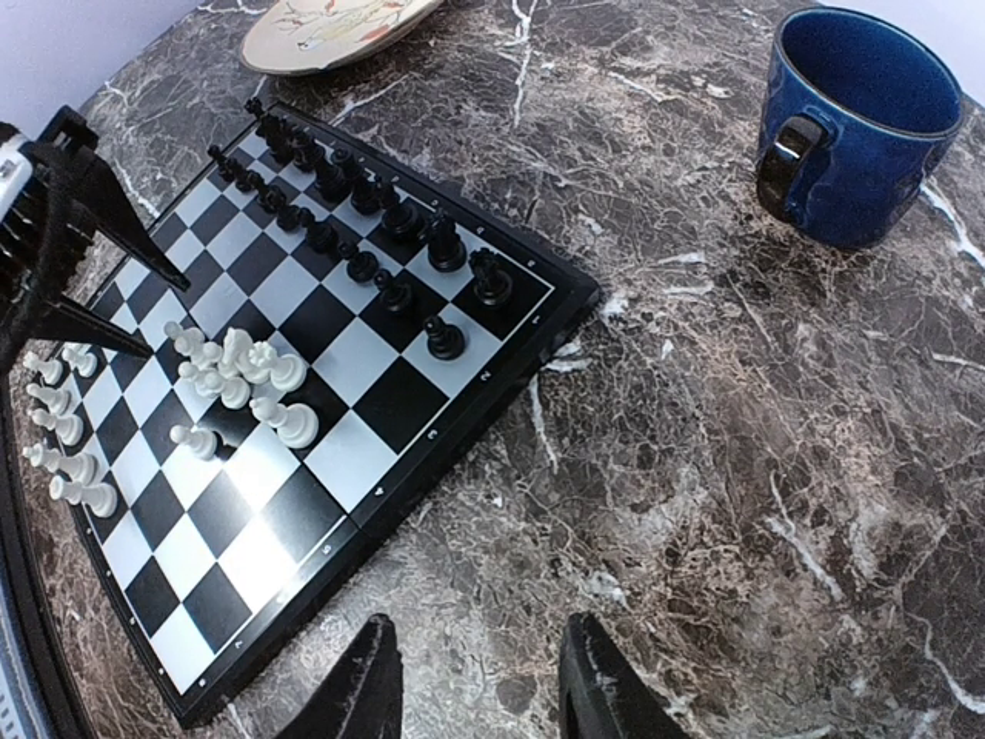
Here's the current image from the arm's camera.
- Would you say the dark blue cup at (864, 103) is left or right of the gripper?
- Right
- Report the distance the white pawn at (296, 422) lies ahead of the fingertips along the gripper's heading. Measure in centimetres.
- 12.3 centimetres
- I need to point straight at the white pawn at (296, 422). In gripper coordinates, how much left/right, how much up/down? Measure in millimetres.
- Left: 79 millimetres, down: 26 millimetres
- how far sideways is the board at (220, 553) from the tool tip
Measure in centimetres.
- Left: 11.8 centimetres
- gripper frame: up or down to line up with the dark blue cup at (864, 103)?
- Up
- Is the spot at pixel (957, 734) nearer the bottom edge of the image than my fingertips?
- Yes
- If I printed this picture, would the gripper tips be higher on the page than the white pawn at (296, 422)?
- No
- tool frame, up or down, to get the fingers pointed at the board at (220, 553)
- Down
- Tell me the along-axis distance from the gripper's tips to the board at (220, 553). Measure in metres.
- 0.092 metres
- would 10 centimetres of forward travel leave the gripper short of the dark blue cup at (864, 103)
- Yes
